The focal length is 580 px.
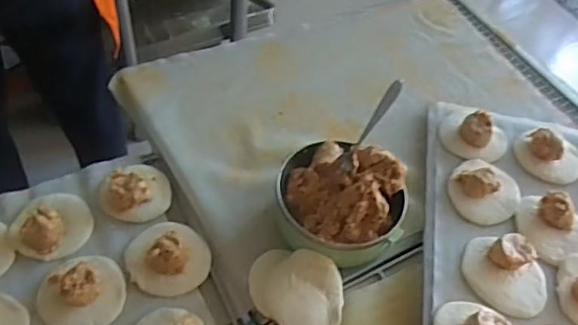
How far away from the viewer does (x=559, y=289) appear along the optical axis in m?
0.659

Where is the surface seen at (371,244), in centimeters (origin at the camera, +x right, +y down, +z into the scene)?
(8.9, 8.8, 63.1)

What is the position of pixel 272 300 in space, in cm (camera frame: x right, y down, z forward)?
(-1.7, 14.5, 61.3)

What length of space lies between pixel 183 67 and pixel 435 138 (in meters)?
0.362

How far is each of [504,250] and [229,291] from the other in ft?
1.009

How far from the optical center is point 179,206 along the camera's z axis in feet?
2.301

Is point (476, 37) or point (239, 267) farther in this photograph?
point (476, 37)

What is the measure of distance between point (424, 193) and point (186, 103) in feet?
1.084

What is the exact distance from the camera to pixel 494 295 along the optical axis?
0.631 metres

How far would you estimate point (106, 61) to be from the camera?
1184 mm

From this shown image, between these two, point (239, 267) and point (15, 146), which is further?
point (15, 146)

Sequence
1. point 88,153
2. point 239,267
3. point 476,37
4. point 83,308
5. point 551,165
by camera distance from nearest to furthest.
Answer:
point 83,308 → point 239,267 → point 551,165 → point 476,37 → point 88,153

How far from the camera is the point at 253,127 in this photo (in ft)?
2.550

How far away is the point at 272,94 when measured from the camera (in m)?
0.822

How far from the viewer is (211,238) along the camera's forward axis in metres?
0.670

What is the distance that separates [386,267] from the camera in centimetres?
67.0

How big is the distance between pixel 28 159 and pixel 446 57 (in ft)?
3.296

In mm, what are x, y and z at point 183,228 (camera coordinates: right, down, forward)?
(-119, 75, 660)

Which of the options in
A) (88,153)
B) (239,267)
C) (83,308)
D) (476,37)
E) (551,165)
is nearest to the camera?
(83,308)

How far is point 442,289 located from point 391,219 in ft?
0.300

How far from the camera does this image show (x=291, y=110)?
2.667 ft

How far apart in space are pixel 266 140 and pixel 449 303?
0.302 m

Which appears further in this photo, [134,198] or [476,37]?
[476,37]
